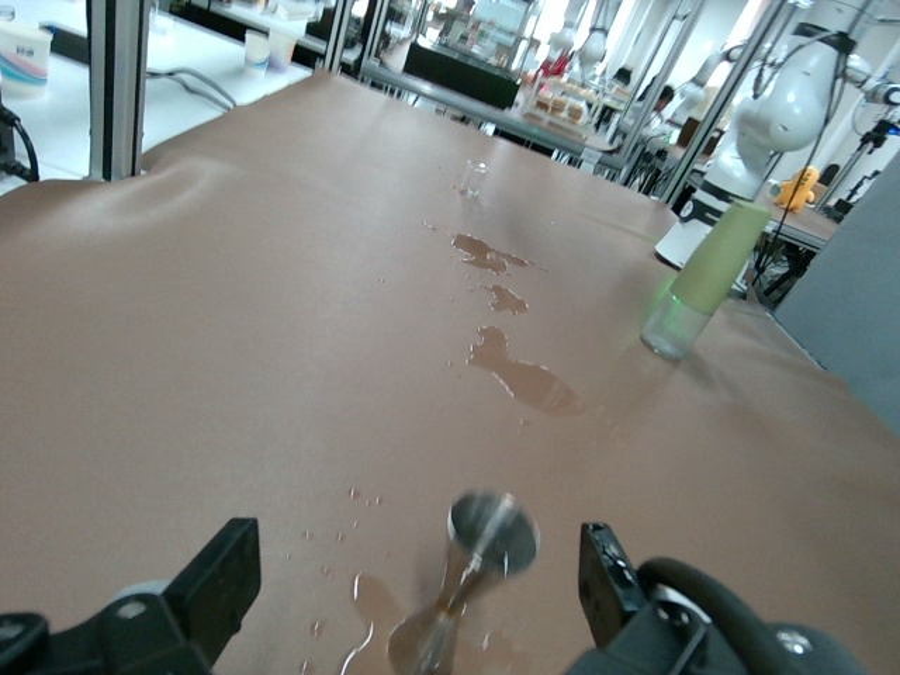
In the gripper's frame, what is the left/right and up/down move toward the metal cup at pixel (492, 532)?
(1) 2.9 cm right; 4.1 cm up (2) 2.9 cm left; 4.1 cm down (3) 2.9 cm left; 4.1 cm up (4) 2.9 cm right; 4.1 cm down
4
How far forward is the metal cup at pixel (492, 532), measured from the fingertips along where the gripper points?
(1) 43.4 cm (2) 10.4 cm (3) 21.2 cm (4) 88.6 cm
2
